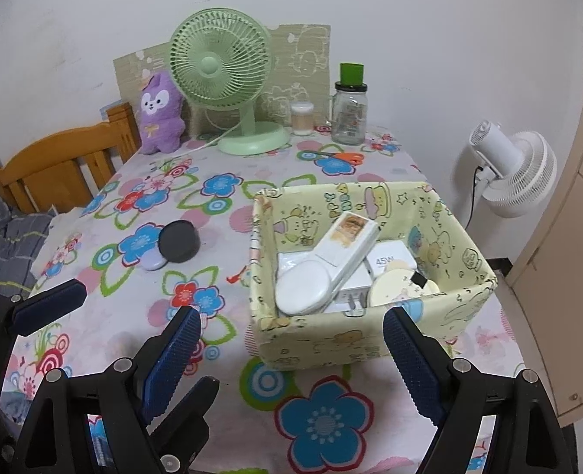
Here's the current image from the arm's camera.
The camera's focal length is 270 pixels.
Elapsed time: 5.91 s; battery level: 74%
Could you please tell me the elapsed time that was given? 5.91 s
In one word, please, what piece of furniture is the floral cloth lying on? Table.
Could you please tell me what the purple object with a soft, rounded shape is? It is a plush toy.
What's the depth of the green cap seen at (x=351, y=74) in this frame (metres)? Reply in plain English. The camera sees the green cap seen at (x=351, y=74) at a depth of 0.47 meters.
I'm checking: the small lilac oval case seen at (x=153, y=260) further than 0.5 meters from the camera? No
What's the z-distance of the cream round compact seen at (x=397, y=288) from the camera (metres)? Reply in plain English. Judging by eye, the cream round compact seen at (x=397, y=288) is 0.24 meters from the camera.
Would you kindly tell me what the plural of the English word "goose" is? It is "geese".
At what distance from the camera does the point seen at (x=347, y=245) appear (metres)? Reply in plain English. From where the picture was taken, the point seen at (x=347, y=245) is about 0.25 meters away.
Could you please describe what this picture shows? A table with a colourful floral cloth holds an open patterned box of pale items, with a fan, a plush toy, a jar and a few small objects around it, and black gripper parts at the photo's edges.
